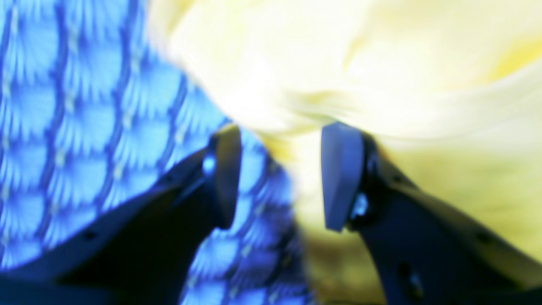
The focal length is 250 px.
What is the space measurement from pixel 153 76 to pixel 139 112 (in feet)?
0.07

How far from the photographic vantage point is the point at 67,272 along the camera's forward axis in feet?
0.16

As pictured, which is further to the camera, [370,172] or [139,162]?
[139,162]

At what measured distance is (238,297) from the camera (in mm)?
156

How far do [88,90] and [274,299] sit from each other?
0.520 ft

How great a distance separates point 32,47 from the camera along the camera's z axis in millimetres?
130

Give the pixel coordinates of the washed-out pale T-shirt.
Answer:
(400, 56)

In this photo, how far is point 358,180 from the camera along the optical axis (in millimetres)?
83

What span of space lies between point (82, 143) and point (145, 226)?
0.10 metres

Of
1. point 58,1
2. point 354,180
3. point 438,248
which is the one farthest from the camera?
point 58,1

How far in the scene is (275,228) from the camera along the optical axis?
0.15 meters

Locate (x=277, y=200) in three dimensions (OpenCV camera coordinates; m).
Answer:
(0.004, 0.027, 0.143)

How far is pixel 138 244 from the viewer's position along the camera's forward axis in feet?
0.21

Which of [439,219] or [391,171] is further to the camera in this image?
[391,171]

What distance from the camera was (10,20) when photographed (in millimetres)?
126

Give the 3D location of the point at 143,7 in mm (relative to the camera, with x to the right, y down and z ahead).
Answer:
(-63, -72, 130)

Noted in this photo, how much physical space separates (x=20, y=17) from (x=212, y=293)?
0.18 m

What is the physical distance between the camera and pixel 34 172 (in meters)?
0.14
